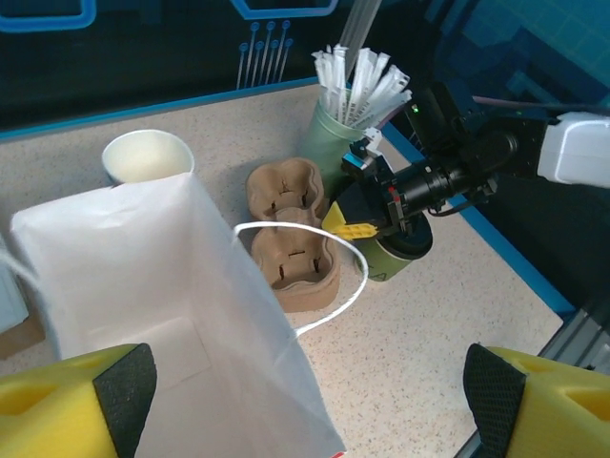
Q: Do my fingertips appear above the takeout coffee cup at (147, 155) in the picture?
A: No.
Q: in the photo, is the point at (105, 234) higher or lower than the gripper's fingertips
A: In the photo, the point at (105, 234) appears higher than the gripper's fingertips.
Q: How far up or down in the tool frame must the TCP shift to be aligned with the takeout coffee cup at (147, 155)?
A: Go 39 millimetres down.
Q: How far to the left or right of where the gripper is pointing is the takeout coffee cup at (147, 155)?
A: Close to 180 millimetres left.
